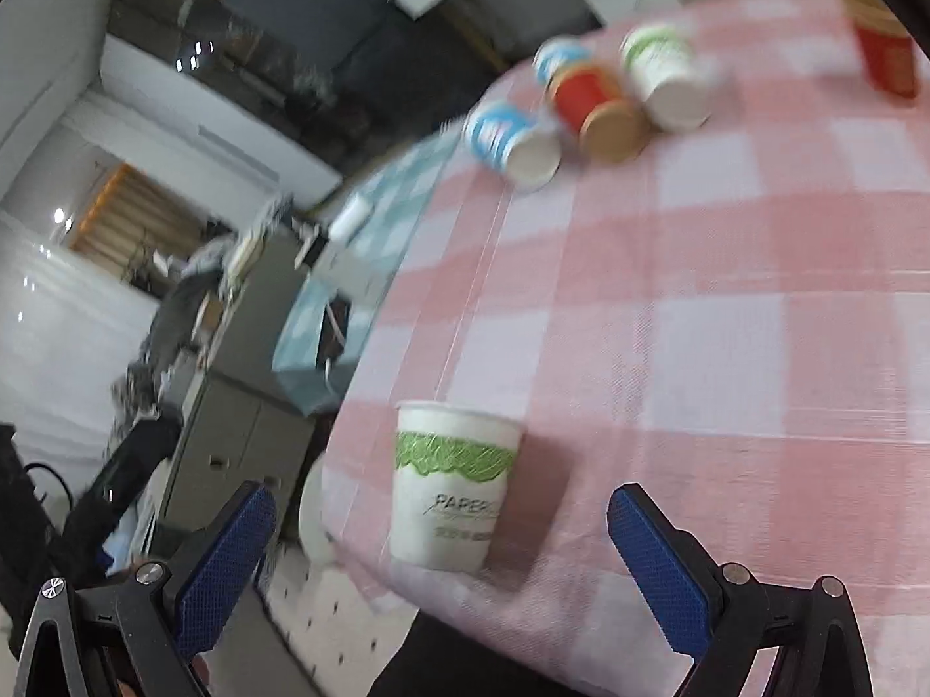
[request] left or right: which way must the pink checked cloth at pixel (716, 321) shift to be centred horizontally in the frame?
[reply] left
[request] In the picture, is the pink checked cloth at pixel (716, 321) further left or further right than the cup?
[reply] right
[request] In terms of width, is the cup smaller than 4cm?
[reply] No.
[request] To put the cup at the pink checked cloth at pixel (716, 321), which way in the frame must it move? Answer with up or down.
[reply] up
